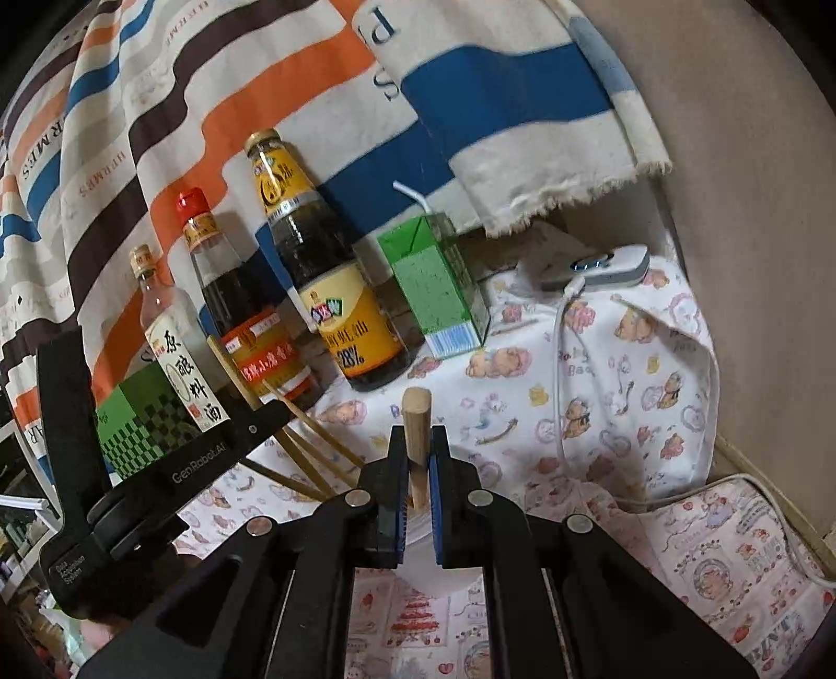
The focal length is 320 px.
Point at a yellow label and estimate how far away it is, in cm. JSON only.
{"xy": [358, 336], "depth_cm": 24.6}
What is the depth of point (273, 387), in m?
0.28
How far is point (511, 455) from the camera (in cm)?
25.7
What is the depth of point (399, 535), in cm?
7.1
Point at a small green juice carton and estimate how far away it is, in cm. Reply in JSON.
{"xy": [437, 283], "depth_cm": 22.7}
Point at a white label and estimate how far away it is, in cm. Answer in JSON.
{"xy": [163, 338], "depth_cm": 26.6}
